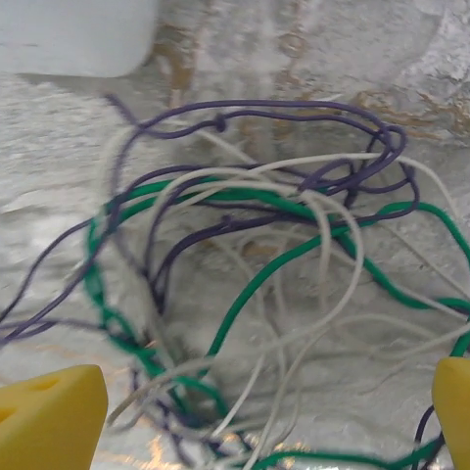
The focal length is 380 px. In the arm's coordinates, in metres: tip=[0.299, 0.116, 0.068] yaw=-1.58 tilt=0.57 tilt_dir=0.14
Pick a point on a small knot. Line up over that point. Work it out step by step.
Small knot: pixel (220, 124)
Going straight down, the gripper lands at: (281, 344)
Error right in the image ≈ -0.022 m
Error up in the image ≈ 0.088 m
Image right, in the arm's axes = (cos(yaw), sin(yaw)) = (cos(-1.58), sin(-1.58)) = (-0.009, -1.000)
Image up, in the arm's axes = (-sin(yaw), cos(yaw)) = (1.000, -0.009)
Move = error right × image right + error up × image up = -0.022 × (-0.009, -1.000) + 0.088 × (1.000, -0.009) = (0.088, 0.021) m
Target = tip + move = (0.299, 0.116) + (0.088, 0.021) = (0.387, 0.137) m
Distance to move = √(0.088² + 0.021²) = 0.090 m
Already lined up (within 0.02 m)? 0.090 ≥ 0.02, so no
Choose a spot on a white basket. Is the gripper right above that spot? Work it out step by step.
White basket: pixel (85, 38)
Going straight down, the gripper lands at: (281, 344)
Error right in the image ≈ -0.079 m
Error up in the image ≈ 0.127 m
Image right, in the arm's axes = (cos(yaw), sin(yaw)) = (cos(-1.58), sin(-1.58)) = (-0.009, -1.000)
Image up, in the arm's axes = (-sin(yaw), cos(yaw)) = (1.000, -0.009)
Move = error right × image right + error up × image up = -0.079 × (-0.009, -1.000) + 0.127 × (1.000, -0.009) = (0.128, 0.078) m
Target = tip + move = (0.299, 0.116) + (0.128, 0.078) = (0.427, 0.194) m
Distance to move = √(0.128² + 0.078²) = 0.150 m
Lined up (within 0.02 m)? 0.150 ≥ 0.02, so no
